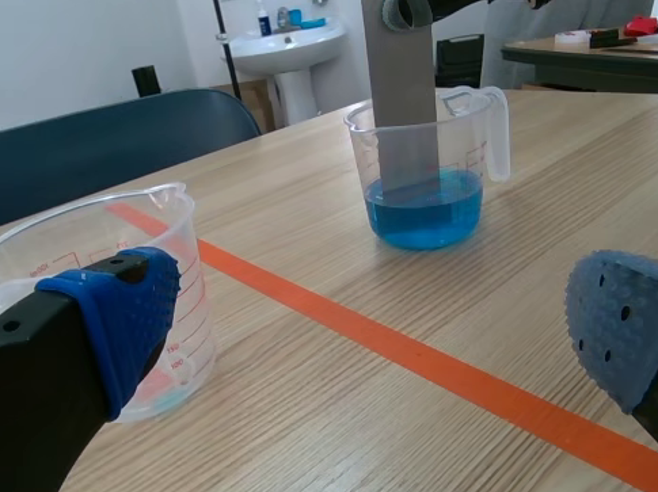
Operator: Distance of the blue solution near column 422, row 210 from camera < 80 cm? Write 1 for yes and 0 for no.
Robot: 1
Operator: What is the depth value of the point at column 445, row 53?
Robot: 247.1 cm
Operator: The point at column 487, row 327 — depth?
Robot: 26.9 cm
